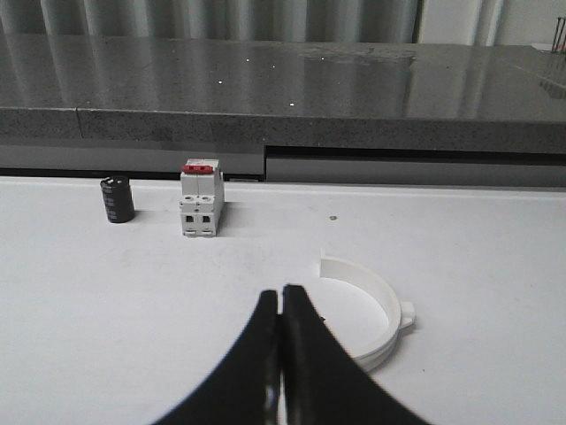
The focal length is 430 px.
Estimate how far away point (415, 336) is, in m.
0.347
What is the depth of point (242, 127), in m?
0.540
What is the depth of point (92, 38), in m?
1.003
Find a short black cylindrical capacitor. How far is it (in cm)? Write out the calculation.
Position in the image: (117, 192)
Endpoints: (113, 177), (122, 222)
Size in the image = sqrt((122 - 113)^2 + (222 - 177)^2) = 46 px
Real size: about 5.1 cm
Distance = focal length * real size / size in the image = 430 * 5.1 / 46 = 47.7 cm
